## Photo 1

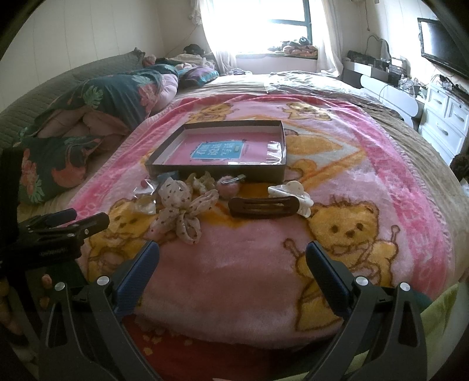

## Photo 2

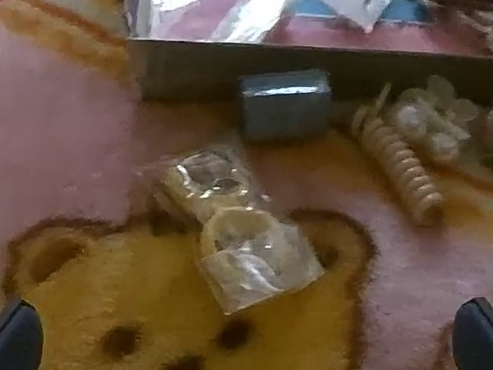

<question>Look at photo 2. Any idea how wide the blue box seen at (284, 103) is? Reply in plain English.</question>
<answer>4.4 centimetres</answer>
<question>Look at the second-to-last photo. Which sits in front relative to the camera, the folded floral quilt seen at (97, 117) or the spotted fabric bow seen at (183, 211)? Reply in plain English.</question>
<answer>The spotted fabric bow.</answer>
